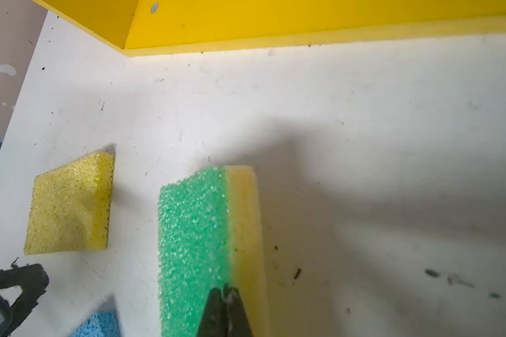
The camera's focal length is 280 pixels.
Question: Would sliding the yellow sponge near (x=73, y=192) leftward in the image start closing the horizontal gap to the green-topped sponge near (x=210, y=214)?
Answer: no

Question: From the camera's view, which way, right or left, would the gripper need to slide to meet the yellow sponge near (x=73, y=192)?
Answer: left

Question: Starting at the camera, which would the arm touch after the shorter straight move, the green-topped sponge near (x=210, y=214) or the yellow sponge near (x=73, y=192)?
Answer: the green-topped sponge

